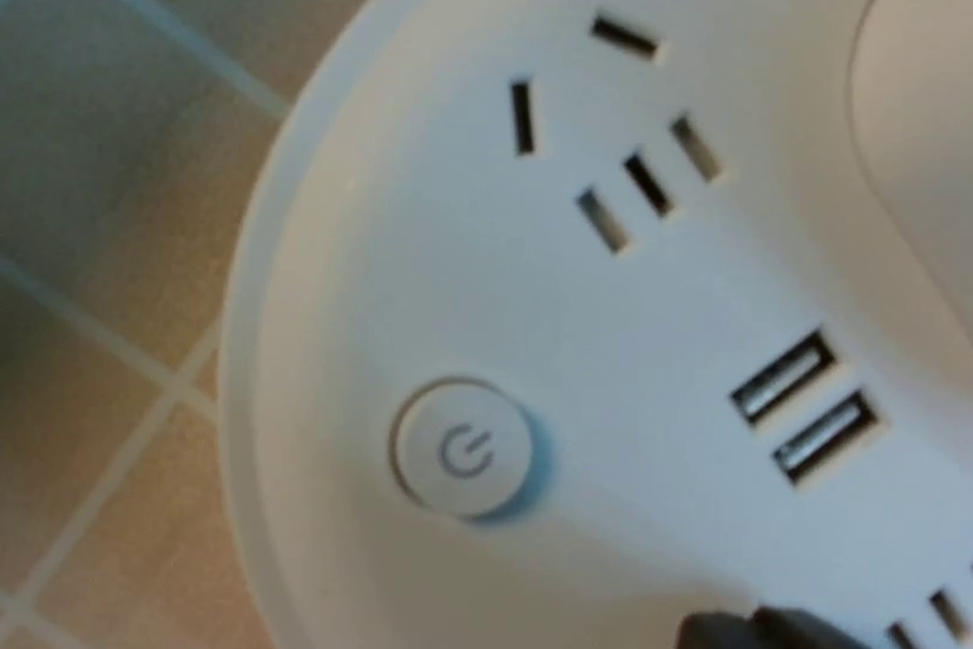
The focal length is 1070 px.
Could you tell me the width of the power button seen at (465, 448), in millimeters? About 16 mm, judging by the image.
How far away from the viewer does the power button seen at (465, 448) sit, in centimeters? It's 11.8 cm away.
